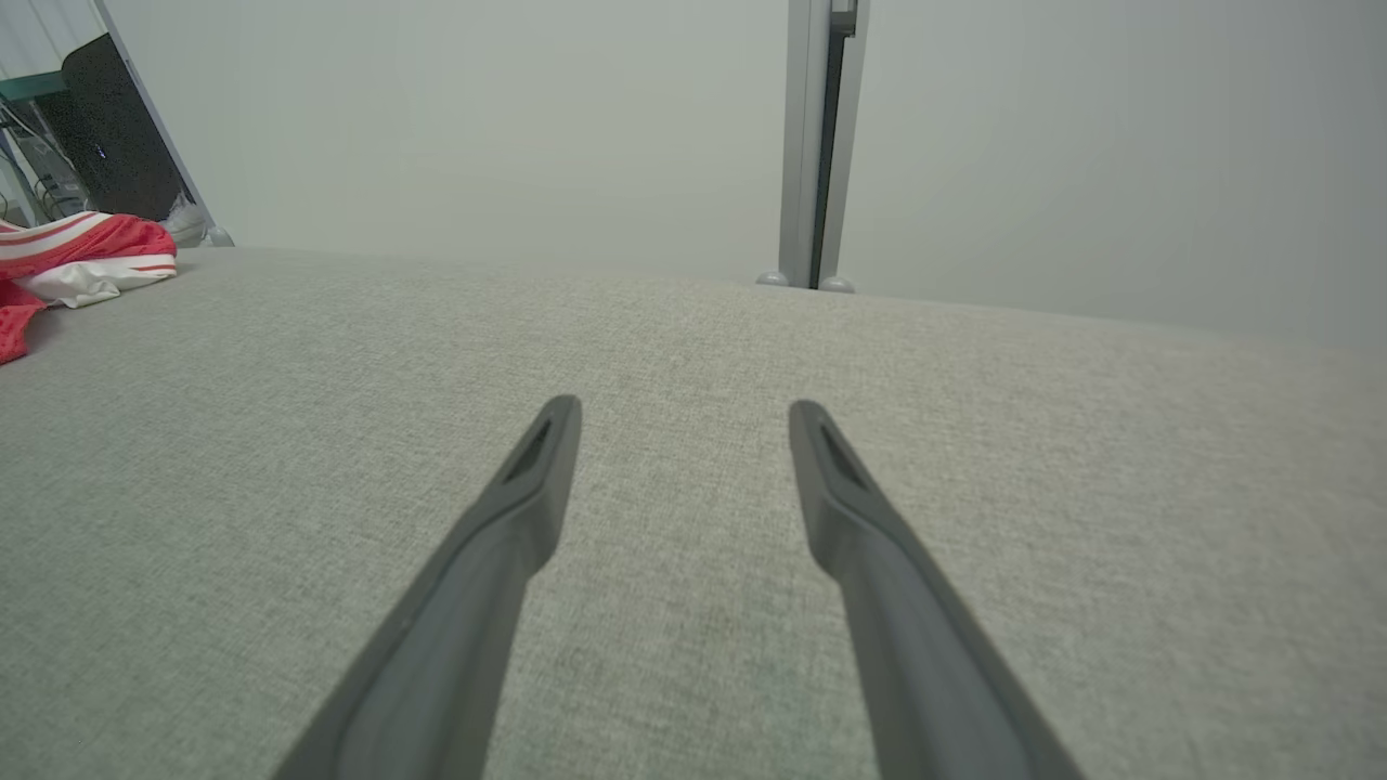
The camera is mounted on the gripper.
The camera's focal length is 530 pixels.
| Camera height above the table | 12.2 centimetres |
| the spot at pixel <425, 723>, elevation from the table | 6.5 centimetres |
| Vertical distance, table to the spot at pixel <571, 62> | 9.1 centimetres |
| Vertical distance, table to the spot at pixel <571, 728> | 0.0 centimetres |
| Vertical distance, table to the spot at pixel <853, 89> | 6.4 centimetres |
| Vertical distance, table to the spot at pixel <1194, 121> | 4.9 centimetres |
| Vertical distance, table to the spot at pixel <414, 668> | 6.6 centimetres |
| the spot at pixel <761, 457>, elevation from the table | 0.0 centimetres |
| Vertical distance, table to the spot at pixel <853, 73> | 7.7 centimetres |
